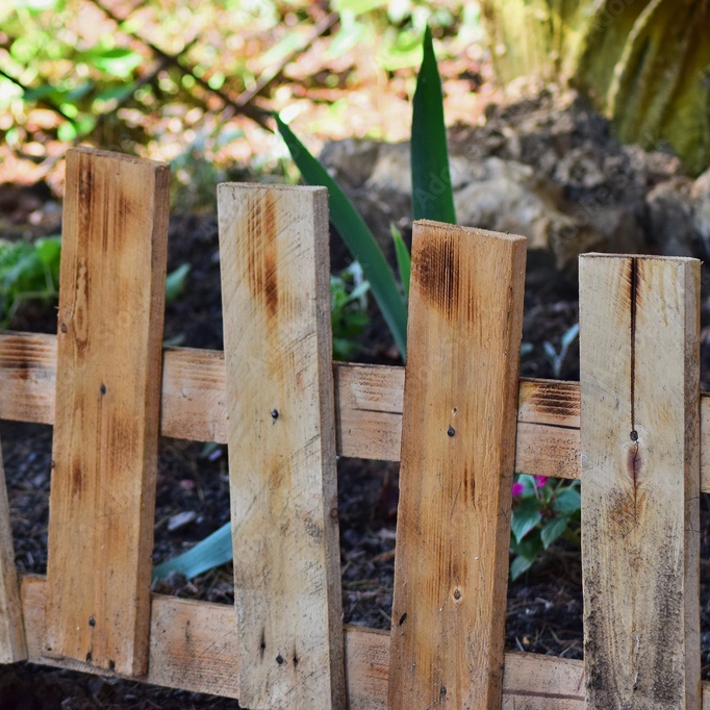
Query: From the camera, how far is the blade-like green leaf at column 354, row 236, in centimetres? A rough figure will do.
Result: 124 cm
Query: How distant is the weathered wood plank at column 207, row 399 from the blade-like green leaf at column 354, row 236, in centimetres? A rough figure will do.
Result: 20 cm
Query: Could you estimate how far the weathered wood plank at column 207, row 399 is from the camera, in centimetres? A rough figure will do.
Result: 114 cm
